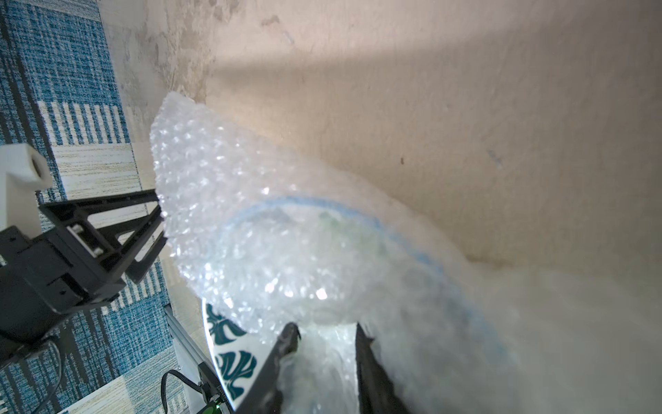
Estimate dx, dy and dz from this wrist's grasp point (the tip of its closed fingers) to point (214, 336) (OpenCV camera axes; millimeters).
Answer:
(-61, 15, 30)

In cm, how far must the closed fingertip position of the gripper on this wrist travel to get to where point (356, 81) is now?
10.7

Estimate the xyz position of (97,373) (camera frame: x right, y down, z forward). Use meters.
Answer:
(-0.490, 0.335, 0.493)

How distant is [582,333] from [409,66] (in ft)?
0.349

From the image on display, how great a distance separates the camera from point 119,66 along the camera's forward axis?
37.9cm

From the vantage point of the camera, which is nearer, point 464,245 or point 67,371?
point 464,245

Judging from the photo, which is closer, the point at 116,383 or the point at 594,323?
the point at 594,323

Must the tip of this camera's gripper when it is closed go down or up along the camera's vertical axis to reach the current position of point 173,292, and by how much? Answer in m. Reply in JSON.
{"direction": "down", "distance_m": 0.114}

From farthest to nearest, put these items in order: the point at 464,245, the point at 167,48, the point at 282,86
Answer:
the point at 167,48 → the point at 282,86 → the point at 464,245

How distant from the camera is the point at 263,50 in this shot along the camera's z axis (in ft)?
0.486

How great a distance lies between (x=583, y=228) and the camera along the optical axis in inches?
2.80

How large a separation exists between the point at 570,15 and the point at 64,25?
69.1 cm

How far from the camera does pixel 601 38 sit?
0.203 feet

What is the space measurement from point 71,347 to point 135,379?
0.156m

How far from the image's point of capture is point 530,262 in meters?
0.081

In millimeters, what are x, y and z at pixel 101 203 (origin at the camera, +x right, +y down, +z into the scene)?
(-185, -1, 190)

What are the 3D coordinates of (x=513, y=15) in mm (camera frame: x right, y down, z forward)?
(58, -55, 72)

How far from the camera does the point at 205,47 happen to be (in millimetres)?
194

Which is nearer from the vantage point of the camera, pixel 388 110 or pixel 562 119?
pixel 562 119

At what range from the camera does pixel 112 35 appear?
1.206 ft

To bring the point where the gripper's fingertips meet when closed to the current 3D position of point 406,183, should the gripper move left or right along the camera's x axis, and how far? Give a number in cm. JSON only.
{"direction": "right", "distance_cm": 3.5}

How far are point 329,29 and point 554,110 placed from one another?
97 mm

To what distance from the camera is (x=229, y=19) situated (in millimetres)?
164

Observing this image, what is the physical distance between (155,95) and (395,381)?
1.226 feet

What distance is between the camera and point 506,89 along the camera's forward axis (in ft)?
0.250

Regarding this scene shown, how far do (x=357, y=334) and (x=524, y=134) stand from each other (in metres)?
0.085

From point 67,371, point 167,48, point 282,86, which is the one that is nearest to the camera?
point 282,86
